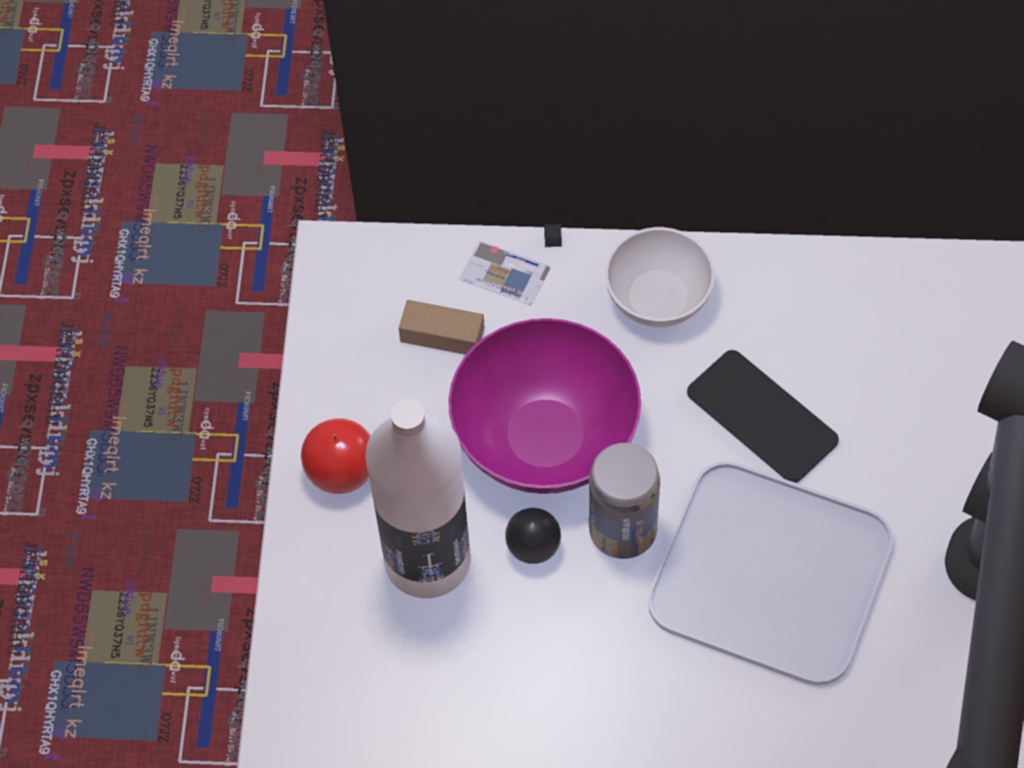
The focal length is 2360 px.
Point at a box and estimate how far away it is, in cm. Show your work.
Position in the image: (440, 327)
Endpoints: (400, 320), (482, 335)
Size in pixels = sqrt((482 - 400)**2 + (335 - 320)**2) = 83 px
Physical size ~ 8.8 cm
Distance = focal length * physical size / size in pixels = 2360 * 8.8 / 83 = 250.2 cm
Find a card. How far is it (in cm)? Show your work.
Position in the image: (505, 273)
Endpoints: (469, 260), (541, 285)
Size in pixels = sqrt((541 - 469)**2 + (285 - 260)**2) = 76 px
Physical size ~ 8.3 cm
Distance = focal length * physical size / size in pixels = 2360 * 8.3 / 76 = 257.7 cm
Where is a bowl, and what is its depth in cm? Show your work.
Position in the image: (543, 403)
Endpoints: (477, 467), (608, 338)
Size in pixels = sqrt((608 - 477)**2 + (467 - 338)**2) = 184 px
Physical size ~ 19.0 cm
Distance = focal length * physical size / size in pixels = 2360 * 19.0 / 184 = 243.7 cm
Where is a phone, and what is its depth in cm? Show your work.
Position in the image: (762, 416)
Endpoints: (707, 369), (818, 462)
Size in pixels = sqrt((818 - 707)**2 + (462 - 369)**2) = 145 px
Physical size ~ 15.4 cm
Distance = focal length * physical size / size in pixels = 2360 * 15.4 / 145 = 250.6 cm
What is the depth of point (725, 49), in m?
2.851
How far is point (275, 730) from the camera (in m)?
2.301
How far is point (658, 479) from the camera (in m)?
2.294
